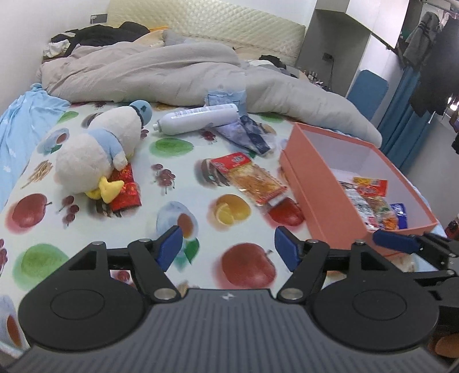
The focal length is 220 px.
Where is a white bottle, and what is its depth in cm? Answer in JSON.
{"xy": [192, 119], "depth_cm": 52.2}
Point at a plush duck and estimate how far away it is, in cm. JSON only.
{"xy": [88, 157], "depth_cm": 27.3}
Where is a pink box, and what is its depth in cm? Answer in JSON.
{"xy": [314, 150], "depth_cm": 40.5}
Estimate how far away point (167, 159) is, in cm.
46.2
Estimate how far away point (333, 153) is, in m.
0.567
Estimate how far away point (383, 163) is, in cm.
51.5
